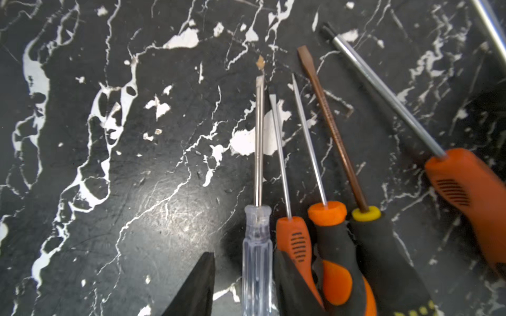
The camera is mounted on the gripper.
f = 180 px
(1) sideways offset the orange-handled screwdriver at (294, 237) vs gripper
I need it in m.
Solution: 0.026m right
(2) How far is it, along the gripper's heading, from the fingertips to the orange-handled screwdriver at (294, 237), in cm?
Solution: ~0.7cm
